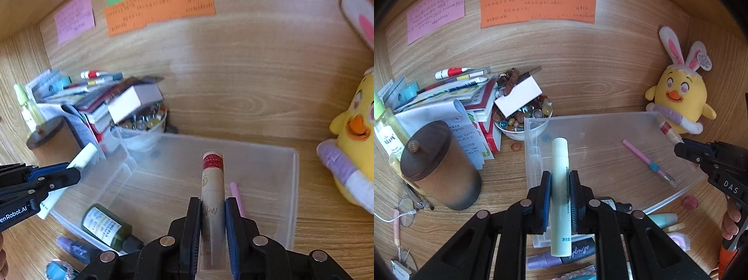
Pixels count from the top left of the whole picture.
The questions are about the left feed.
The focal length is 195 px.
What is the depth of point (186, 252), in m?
0.070
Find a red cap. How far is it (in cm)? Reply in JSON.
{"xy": [213, 161], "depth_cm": 14.0}
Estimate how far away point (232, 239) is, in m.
0.081
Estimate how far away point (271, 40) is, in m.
0.225
